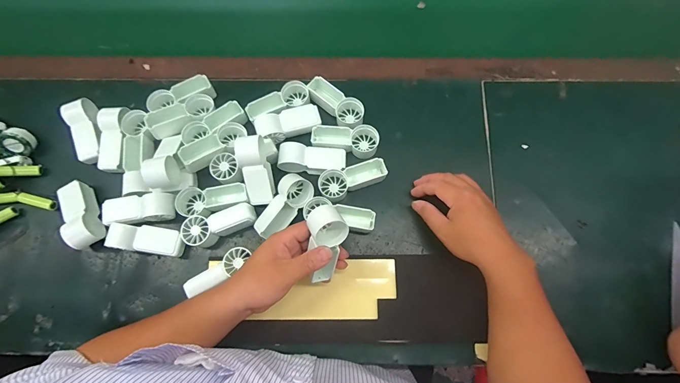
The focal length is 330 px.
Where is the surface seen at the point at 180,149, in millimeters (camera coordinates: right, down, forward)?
(-212, -56, 442)

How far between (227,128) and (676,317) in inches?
24.72

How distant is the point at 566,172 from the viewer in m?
0.468

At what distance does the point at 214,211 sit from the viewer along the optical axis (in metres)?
0.439

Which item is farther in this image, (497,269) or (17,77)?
(17,77)

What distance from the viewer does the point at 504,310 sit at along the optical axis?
0.379m

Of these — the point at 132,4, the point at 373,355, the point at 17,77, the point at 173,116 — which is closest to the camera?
the point at 373,355

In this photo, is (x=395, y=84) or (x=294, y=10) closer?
(x=395, y=84)

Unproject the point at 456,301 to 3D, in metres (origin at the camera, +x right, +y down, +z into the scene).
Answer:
(0.152, 0.143, 0.432)

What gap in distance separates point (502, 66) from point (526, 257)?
12.32 inches

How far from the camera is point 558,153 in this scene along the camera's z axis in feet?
1.562

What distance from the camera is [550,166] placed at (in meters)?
0.472

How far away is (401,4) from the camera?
56.9 cm

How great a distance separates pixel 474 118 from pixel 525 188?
12.4 cm

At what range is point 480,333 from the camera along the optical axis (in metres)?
0.418

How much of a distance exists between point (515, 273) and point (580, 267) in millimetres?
132

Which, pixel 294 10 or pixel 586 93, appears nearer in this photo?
pixel 586 93

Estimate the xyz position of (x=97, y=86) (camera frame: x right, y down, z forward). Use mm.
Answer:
(-386, -167, 528)

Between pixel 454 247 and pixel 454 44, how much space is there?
0.372 metres

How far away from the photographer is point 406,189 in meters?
0.472

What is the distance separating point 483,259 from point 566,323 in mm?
150

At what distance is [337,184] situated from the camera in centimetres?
47.2

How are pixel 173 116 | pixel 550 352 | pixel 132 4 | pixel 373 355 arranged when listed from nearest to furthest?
pixel 550 352
pixel 373 355
pixel 173 116
pixel 132 4
